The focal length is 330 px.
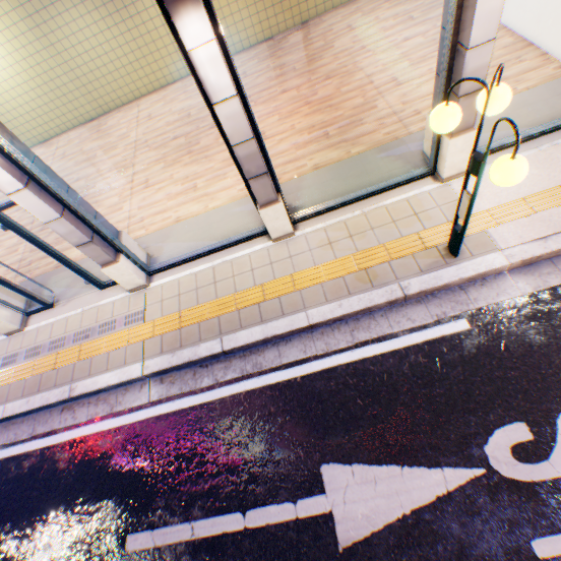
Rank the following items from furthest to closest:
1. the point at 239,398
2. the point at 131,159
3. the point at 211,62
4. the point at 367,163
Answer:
1. the point at 131,159
2. the point at 367,163
3. the point at 239,398
4. the point at 211,62

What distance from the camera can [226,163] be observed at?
727 cm

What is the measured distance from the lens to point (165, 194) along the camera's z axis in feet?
24.0

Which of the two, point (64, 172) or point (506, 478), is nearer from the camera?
point (506, 478)

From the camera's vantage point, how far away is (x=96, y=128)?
10.1 meters

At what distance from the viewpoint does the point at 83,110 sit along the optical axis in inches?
395

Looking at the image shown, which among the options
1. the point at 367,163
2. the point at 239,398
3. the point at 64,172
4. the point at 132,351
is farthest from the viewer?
the point at 64,172

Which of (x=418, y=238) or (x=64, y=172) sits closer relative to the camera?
(x=418, y=238)

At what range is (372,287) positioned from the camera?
4798 mm

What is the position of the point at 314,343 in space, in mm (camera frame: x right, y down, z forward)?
(491, 913, 4812)

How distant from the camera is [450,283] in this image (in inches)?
180

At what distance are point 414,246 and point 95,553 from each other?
607cm

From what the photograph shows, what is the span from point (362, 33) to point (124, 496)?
11.0 meters

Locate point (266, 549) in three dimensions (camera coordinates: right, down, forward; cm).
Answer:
(-16, 308, 375)

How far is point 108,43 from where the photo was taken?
879 cm

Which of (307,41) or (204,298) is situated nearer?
(204,298)

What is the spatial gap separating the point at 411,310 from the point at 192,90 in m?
8.90

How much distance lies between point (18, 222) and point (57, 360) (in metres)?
5.19

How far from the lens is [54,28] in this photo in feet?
27.2

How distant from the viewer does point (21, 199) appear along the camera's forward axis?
404 centimetres

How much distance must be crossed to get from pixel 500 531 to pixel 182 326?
4.62m

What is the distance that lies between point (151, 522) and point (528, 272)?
19.6 feet

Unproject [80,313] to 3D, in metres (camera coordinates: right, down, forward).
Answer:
(-3.89, 0.64, 6.14)
